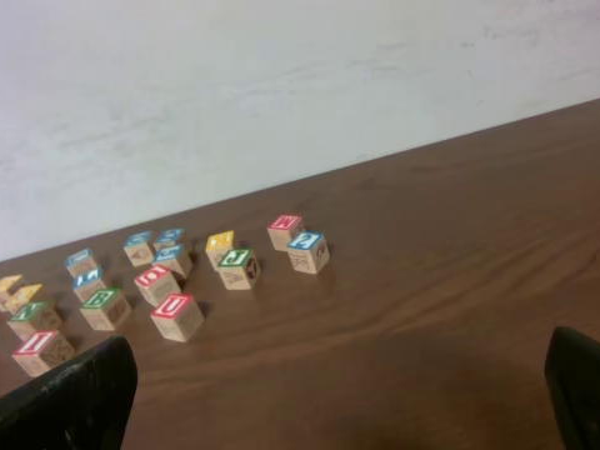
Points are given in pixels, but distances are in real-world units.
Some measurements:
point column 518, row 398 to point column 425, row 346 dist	0.070 metres.
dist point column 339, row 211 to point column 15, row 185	0.465 metres.
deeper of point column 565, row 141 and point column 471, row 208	Point column 565, row 141.
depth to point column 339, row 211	0.504 metres.
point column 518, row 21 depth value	0.528 metres.
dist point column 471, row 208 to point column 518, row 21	0.299 metres.
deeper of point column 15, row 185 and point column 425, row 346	Point column 15, row 185.
